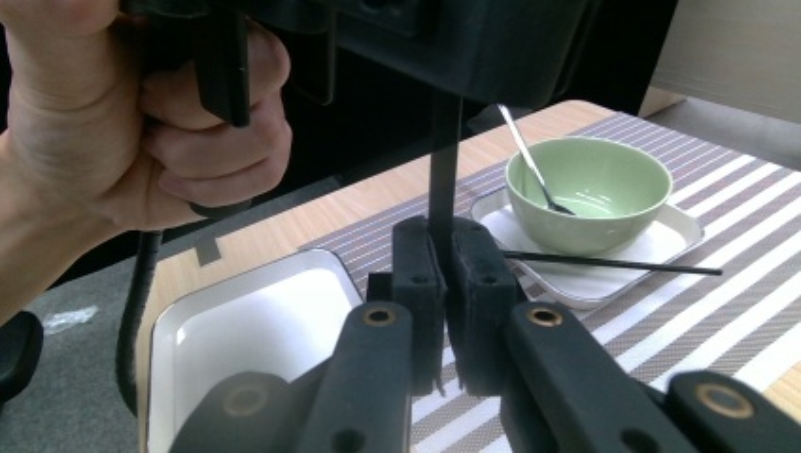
distance from the tray at (259, 321) to the bowl at (611, 184) is roughly 31.7 cm
Edge to edge, the bowl spans 11.2 cm.
Measured in 3D, the distance from the spoon at (529, 163) to the chopstick at (516, 255) is 8.5 cm.
